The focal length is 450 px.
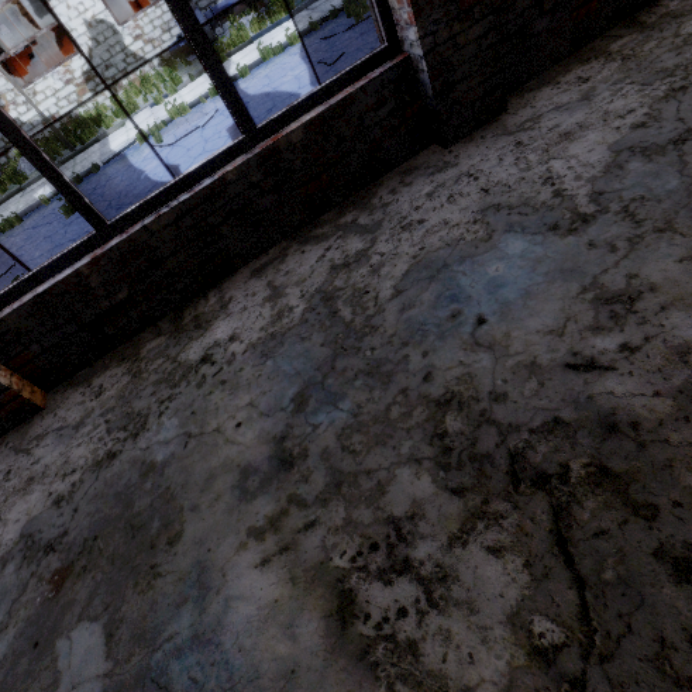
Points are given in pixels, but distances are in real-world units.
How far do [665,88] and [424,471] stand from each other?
10.3 feet

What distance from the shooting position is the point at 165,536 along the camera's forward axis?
7.81 feet

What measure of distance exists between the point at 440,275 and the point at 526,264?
505mm

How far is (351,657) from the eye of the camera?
64.9 inches

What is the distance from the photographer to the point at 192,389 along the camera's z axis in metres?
3.10

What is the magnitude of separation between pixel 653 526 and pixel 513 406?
703mm

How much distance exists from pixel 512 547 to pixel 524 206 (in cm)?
215

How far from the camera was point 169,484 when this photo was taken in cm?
261

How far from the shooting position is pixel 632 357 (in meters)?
1.98

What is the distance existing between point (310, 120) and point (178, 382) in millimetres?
2150

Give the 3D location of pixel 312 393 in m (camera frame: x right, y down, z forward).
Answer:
(-0.19, 0.29, 2.62)

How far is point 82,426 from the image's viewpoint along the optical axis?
3.35m

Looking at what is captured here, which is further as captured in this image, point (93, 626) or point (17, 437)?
point (17, 437)

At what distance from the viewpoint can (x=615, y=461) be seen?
1.73 meters

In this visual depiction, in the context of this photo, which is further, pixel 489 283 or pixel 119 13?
pixel 119 13

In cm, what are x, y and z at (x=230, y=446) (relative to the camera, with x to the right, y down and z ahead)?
(-67, 59, 262)

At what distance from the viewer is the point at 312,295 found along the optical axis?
3.24m

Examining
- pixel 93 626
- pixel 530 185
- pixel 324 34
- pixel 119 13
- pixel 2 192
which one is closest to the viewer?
pixel 93 626

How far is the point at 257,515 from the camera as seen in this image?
224cm

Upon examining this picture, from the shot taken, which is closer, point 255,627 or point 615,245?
point 255,627

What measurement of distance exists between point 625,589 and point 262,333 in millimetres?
2481

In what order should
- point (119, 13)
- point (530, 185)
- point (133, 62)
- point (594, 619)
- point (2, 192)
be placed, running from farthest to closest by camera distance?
point (119, 13), point (133, 62), point (2, 192), point (530, 185), point (594, 619)

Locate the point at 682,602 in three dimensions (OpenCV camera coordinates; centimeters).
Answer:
(108, 83, 137)
